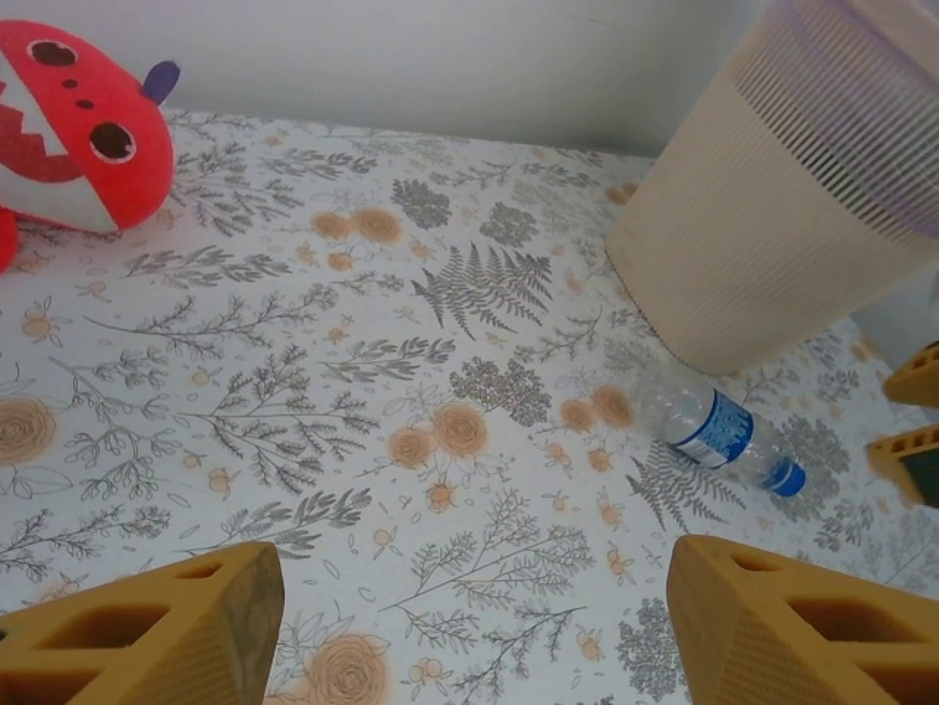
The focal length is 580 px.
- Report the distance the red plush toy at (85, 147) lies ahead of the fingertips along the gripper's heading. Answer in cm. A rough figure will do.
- About 27cm along the axis.
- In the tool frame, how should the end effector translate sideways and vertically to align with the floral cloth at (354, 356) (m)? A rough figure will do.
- Move the gripper 0.08m left and 0.11m down.
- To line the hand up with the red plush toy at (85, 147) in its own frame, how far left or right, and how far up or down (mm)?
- Move 219mm left and 38mm up.
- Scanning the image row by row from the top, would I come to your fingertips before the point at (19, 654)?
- Yes.
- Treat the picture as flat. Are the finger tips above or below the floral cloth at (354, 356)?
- In the picture, the finger tips are below the floral cloth at (354, 356).
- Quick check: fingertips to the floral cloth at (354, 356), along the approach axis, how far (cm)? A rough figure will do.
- Roughly 30cm.
